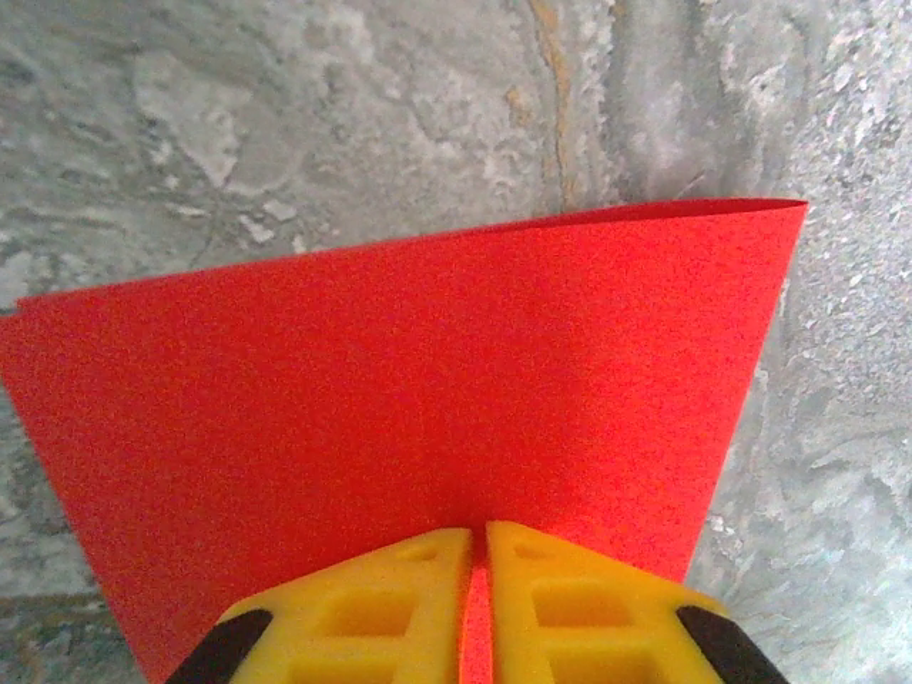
The TCP, moving up or down in the tool frame to center on the red paper at 248,426, needs to go 37 millimeters up.
The lateral move that lines the hand up with the red paper at 248,426 is 25 millimeters to the left.
